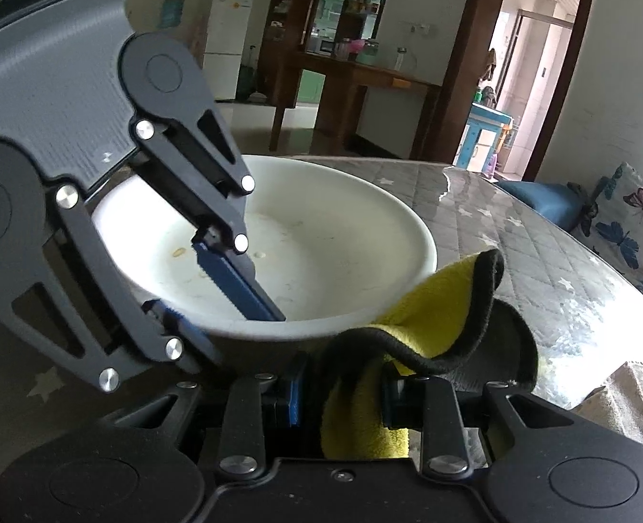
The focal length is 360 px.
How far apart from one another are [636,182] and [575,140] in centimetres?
47.8

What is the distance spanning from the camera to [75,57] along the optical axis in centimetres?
8.3

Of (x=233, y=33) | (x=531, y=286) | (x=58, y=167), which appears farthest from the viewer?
(x=233, y=33)

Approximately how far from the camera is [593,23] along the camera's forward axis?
1.163 meters

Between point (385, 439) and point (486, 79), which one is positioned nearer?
point (385, 439)

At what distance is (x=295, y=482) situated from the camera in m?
0.052

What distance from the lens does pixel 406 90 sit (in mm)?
2023

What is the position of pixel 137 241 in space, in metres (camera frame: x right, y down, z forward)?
(-0.120, -0.013, 0.211)

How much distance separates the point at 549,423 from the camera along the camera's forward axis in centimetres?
6.4

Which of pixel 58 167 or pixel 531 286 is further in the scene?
pixel 531 286

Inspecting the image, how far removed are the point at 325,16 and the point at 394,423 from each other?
4464 mm

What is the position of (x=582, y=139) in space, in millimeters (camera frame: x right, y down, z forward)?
(1327, -646, 1404)

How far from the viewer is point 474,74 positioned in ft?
6.704

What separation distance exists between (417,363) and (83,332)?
10.5 cm

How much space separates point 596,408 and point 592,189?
1767 millimetres

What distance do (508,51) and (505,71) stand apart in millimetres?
236

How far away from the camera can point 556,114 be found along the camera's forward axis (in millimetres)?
1511

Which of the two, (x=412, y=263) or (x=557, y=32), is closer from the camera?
(x=412, y=263)

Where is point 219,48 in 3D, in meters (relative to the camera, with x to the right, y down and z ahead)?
(-1.196, -2.431, 3.456)

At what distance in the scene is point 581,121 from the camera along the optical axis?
1.388 meters

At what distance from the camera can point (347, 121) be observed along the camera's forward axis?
1.952 meters

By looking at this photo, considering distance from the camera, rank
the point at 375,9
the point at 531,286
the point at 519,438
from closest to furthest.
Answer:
1. the point at 519,438
2. the point at 531,286
3. the point at 375,9

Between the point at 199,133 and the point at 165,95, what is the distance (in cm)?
2.2
